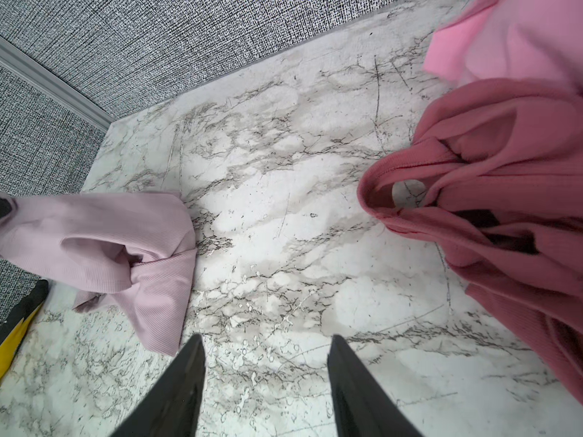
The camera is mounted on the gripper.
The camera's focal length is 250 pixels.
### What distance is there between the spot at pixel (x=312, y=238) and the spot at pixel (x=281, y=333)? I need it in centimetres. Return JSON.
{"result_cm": 9.6}

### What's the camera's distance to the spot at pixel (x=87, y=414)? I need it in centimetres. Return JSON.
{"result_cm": 32.0}

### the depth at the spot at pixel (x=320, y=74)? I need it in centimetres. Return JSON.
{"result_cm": 34.9}

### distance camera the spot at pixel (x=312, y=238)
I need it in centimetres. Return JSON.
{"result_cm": 27.0}

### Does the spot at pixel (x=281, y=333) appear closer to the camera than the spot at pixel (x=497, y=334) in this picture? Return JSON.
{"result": false}

